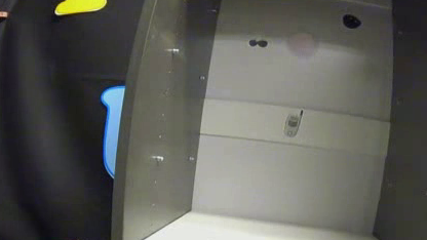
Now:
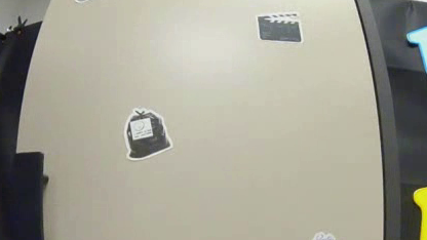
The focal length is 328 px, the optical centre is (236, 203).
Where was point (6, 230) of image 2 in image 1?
[5, 142]
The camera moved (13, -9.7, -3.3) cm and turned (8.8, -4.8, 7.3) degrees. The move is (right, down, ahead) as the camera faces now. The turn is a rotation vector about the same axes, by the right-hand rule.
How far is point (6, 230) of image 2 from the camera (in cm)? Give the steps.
In image 1: (5, 142)
Lens distortion: too large to triangulate
Estimated depth ≈ 92.7 cm
